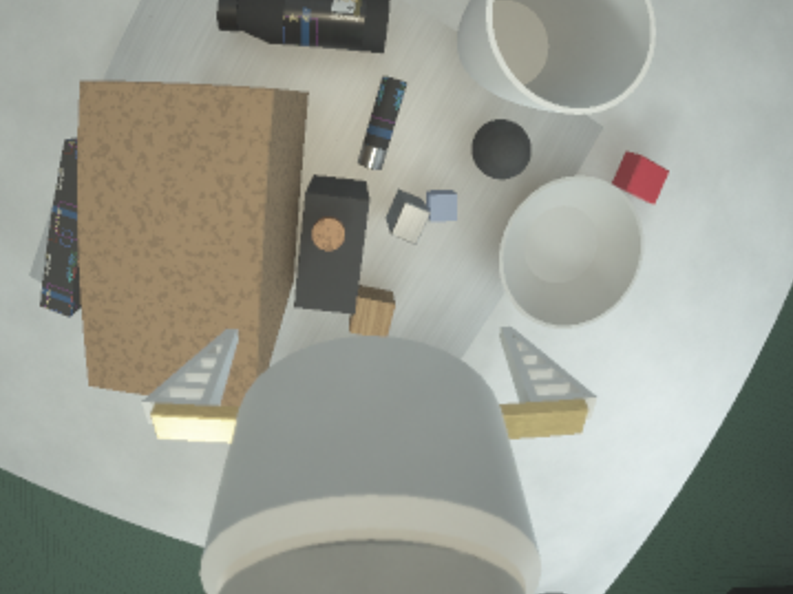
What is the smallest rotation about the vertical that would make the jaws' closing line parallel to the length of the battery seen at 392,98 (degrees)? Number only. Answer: 73
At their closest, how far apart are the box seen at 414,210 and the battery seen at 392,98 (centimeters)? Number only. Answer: 2.0
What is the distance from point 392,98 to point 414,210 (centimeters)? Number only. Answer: 8.1
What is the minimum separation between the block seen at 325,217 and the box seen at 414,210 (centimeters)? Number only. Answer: 1.7
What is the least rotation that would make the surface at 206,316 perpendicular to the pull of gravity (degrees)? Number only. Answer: 0
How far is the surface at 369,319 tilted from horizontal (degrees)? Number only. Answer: 0
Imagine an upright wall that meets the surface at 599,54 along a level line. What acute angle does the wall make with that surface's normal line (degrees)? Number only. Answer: 86
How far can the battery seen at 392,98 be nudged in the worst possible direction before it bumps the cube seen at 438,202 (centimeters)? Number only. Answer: 3.7
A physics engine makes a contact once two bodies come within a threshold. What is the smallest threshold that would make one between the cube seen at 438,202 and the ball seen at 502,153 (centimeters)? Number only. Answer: 2.3
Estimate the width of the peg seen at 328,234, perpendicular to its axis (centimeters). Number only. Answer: 1.9
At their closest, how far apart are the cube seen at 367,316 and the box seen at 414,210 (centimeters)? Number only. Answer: 5.2
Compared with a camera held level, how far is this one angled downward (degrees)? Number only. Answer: 69
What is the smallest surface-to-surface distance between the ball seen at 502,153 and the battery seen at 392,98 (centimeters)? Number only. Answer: 5.5
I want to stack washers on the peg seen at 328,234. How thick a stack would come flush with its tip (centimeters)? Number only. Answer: 0.7
